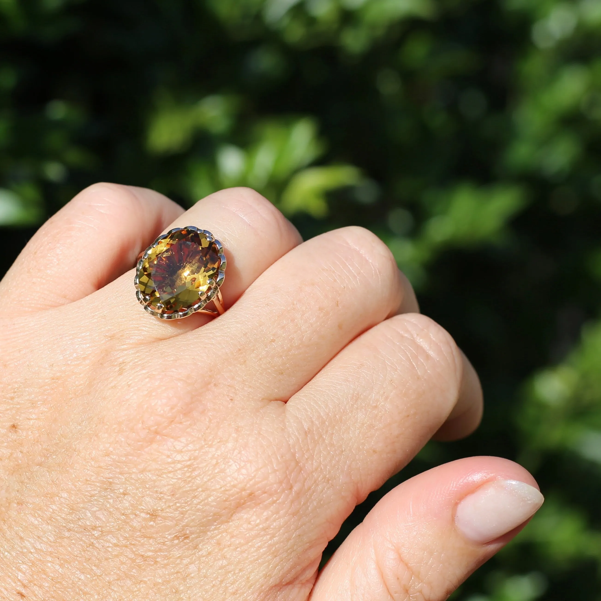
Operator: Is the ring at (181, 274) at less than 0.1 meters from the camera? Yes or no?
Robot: no
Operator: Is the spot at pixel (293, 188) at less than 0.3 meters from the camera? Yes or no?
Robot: yes
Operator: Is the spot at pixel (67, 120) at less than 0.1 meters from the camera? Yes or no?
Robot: no
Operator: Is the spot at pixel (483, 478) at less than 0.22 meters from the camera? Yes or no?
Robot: yes
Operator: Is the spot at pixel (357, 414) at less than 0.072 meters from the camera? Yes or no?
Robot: no
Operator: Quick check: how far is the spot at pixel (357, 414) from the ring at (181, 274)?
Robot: Estimated: 4.3 centimeters.
